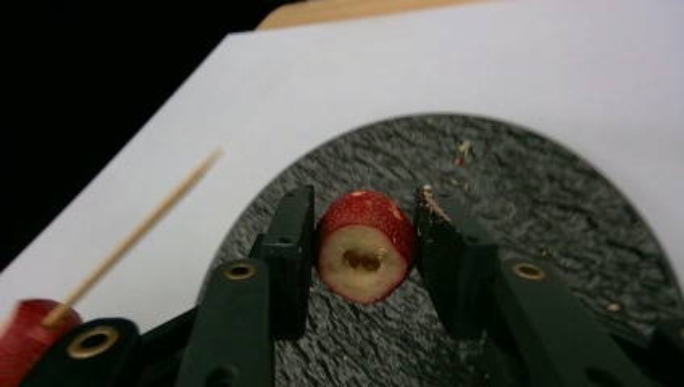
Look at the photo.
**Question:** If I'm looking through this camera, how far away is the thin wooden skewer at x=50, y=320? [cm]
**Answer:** 9.5 centimetres.

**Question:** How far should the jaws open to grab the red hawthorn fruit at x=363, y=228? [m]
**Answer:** 0.030 metres.

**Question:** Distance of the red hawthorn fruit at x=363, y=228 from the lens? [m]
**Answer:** 0.094 metres.

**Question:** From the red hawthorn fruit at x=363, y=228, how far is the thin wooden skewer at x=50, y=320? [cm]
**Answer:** 8.9 centimetres.

